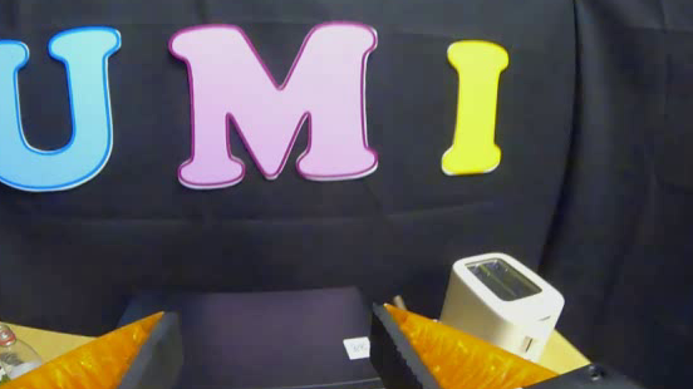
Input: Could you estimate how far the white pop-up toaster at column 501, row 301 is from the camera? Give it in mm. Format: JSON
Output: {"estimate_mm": 560}
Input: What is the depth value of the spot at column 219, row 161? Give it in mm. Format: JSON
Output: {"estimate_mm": 668}
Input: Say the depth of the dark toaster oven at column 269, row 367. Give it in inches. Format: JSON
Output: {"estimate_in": 15.9}
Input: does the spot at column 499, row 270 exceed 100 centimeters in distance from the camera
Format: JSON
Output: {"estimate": false}
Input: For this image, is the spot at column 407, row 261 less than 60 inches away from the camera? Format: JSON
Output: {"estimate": true}
